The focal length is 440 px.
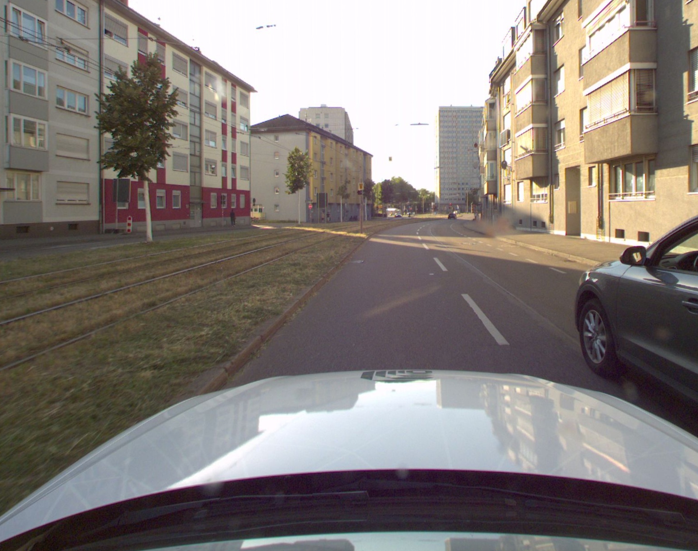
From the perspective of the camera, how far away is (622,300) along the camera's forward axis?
3.30m

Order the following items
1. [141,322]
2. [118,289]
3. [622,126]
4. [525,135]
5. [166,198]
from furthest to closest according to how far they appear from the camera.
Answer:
[166,198]
[525,135]
[622,126]
[118,289]
[141,322]

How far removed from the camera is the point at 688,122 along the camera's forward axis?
11.1 meters

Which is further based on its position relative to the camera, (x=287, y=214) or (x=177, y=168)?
(x=287, y=214)

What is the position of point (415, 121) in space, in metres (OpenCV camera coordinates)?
(5.53, -12.51, 34.17)

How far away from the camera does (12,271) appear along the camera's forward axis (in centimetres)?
1175

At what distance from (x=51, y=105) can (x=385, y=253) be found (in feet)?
74.2

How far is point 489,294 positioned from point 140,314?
17.8ft

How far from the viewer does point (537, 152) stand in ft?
74.3

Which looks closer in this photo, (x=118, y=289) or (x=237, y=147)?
(x=118, y=289)

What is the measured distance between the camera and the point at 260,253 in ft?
49.1

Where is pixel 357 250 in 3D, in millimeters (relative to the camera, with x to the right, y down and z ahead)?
(399, -972, 16349)

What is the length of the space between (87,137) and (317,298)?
2745 centimetres

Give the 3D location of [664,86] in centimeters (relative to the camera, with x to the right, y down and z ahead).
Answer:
(985, -573, 1199)

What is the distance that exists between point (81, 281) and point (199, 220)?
32927 mm

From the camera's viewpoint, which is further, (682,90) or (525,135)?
(525,135)

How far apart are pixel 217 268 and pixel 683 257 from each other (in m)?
10.3

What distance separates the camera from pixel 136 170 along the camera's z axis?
17.8m

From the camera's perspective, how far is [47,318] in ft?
22.2

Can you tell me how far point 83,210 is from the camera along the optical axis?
93.7ft

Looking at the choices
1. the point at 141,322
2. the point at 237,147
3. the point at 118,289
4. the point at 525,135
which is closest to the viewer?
the point at 141,322

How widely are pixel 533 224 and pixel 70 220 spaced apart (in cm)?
2808

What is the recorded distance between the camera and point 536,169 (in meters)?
22.8
